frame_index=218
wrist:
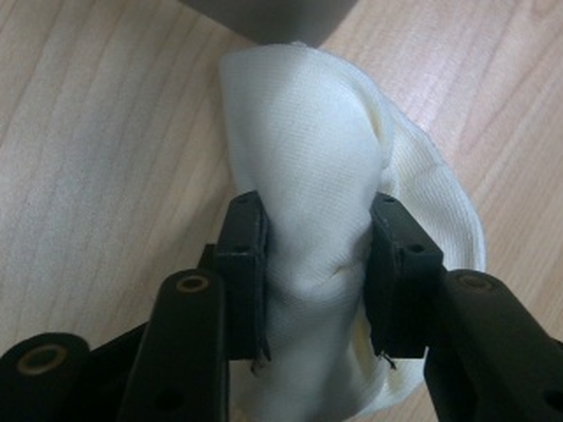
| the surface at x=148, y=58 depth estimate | 10.8 cm |
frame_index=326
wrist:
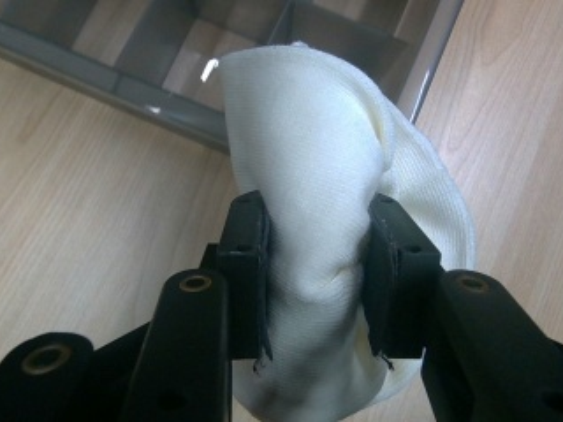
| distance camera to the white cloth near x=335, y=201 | 8.9 cm |
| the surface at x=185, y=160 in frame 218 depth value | 11.0 cm |
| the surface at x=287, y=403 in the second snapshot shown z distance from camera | 9.3 cm |
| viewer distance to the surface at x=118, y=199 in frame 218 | 10.9 cm |
